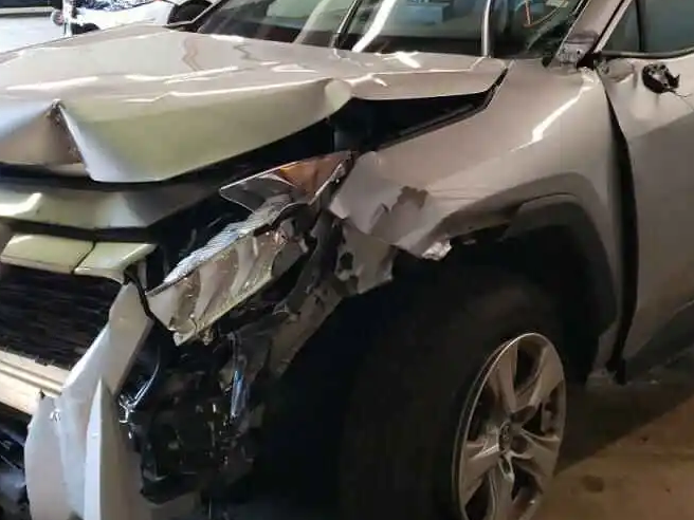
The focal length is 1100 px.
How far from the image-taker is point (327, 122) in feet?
7.98

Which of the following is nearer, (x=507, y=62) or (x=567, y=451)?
(x=507, y=62)

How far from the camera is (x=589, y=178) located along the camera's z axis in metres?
2.64

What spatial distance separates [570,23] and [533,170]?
540 mm

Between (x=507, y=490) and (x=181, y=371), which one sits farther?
(x=507, y=490)

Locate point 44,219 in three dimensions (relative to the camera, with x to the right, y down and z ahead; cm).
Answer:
(-63, -9, 234)

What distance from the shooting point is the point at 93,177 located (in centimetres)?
222

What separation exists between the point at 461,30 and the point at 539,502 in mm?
1287

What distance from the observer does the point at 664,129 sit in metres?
2.81

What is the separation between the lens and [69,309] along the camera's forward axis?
2.35 m

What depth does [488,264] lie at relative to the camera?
2.64 meters

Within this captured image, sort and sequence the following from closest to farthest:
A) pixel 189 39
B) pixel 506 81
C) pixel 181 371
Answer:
pixel 181 371, pixel 506 81, pixel 189 39

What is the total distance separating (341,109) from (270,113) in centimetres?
19

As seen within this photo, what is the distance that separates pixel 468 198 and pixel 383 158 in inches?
8.2

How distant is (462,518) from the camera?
8.40 ft

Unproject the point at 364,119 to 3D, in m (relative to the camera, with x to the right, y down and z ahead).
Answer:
(0.04, -0.32, 2.45)

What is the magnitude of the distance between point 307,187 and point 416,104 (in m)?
0.41

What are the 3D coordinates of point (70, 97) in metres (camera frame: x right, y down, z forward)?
(-0.59, -0.35, 2.36)

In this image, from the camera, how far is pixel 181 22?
3718 millimetres

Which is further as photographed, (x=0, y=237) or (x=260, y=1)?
(x=260, y=1)

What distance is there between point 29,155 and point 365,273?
0.75 m

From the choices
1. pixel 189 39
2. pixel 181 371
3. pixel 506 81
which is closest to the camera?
pixel 181 371

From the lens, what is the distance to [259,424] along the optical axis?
2256mm
